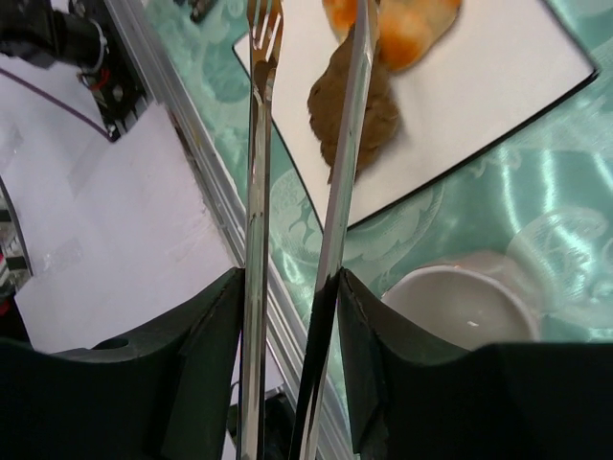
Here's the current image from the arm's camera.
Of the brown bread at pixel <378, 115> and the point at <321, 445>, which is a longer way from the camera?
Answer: The point at <321, 445>
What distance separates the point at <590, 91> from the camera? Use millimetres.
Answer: About 233 mm
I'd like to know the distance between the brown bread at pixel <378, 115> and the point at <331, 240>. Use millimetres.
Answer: About 162 mm
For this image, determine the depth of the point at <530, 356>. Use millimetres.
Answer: About 33 mm
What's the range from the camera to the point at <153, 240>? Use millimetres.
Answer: About 494 mm
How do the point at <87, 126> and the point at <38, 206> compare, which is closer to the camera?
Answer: The point at <87, 126>
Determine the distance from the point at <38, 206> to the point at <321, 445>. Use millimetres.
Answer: About 649 mm
